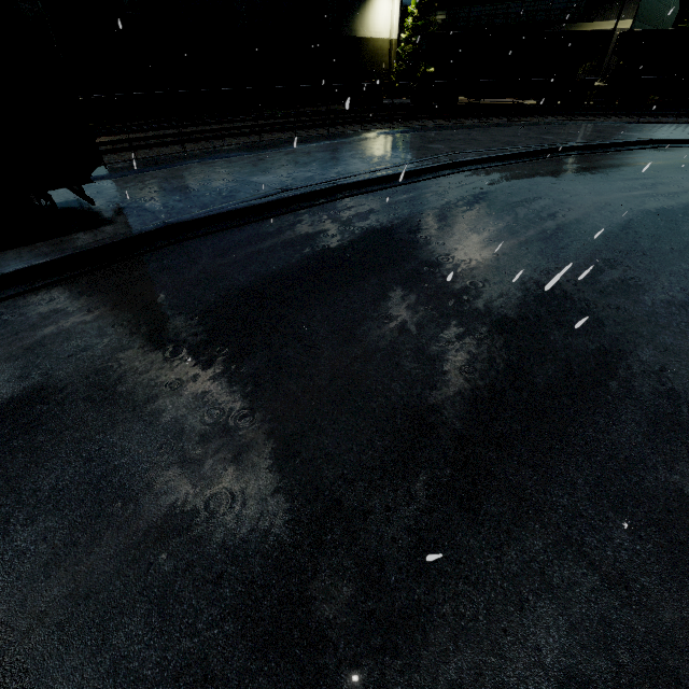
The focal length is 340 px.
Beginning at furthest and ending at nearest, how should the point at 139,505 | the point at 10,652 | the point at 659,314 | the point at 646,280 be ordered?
the point at 646,280 → the point at 659,314 → the point at 139,505 → the point at 10,652

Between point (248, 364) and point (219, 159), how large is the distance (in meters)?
11.6

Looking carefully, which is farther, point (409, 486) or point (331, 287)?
point (331, 287)

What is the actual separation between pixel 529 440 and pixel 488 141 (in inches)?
636

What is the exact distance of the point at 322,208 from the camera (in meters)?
9.23

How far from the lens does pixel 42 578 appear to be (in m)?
2.60

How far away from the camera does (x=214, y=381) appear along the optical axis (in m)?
4.20

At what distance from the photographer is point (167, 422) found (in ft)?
12.2

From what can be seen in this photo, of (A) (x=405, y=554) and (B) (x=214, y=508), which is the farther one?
(B) (x=214, y=508)

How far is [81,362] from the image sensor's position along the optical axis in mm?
4504

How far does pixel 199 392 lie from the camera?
160 inches

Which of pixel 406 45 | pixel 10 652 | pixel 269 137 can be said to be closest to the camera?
pixel 10 652

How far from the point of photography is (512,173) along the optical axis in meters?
11.9

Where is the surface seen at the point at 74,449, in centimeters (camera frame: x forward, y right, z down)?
(347, -272, 106)

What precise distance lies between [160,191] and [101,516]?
9.45 meters

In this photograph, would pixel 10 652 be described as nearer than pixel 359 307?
Yes

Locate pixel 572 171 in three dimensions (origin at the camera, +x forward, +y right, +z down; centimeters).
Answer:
(1204, 796, -604)

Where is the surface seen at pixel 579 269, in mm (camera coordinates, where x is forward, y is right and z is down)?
(6355, 4340, -1380)

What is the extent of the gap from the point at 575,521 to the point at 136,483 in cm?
387

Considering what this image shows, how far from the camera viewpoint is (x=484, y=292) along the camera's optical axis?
5770 mm

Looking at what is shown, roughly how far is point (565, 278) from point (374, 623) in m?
6.12

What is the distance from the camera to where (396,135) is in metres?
17.0

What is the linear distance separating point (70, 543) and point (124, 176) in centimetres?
1275
